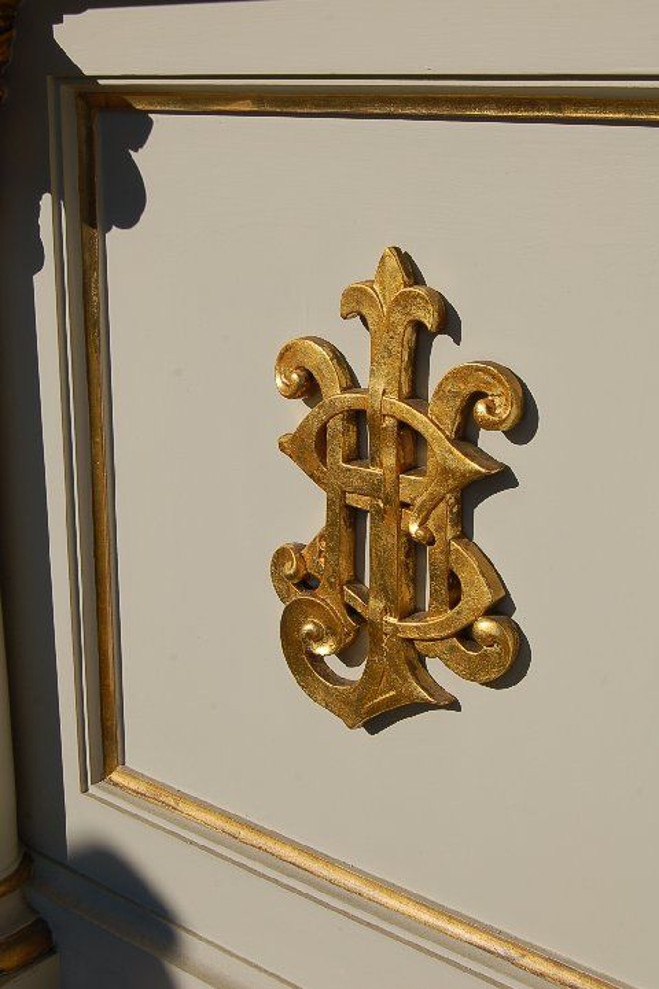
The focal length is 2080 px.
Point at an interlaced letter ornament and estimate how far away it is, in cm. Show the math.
Location: (391, 510)
Edge pixels: (391, 247), (391, 708)
Size in the image = 708 - 247 = 461 px
Real size ≈ 25.0 cm
Distance from the camera = focal length × real size / size in the image = 2080 × 25.0 / 461 = 112.8 cm
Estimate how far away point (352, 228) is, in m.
1.115
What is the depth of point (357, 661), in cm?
119.1
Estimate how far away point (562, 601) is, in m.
1.078
